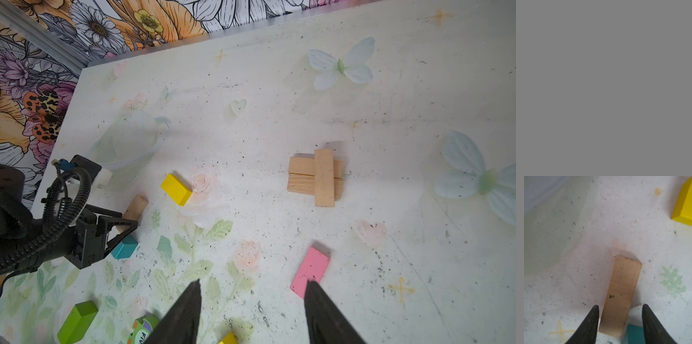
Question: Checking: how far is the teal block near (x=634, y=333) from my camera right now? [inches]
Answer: 3.9

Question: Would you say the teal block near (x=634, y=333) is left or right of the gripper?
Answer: right

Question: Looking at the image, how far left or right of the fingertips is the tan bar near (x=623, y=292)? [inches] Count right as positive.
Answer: 0.1

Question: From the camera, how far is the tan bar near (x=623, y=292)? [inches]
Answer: 3.4

